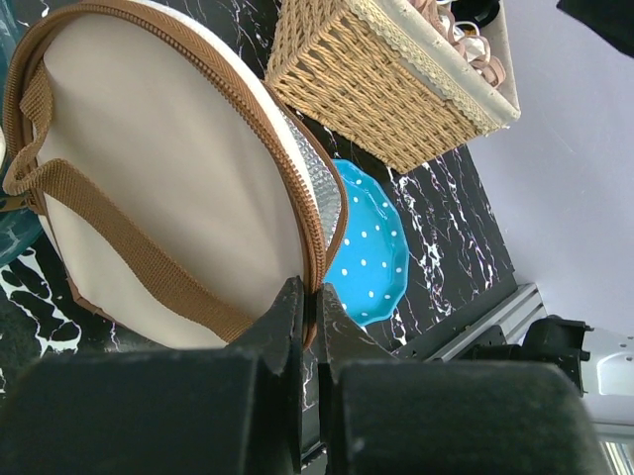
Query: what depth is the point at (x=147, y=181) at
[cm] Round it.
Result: 15 centimeters
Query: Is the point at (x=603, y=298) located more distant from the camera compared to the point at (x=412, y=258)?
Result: yes
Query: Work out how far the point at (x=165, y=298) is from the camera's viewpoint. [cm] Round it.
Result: 16 centimeters
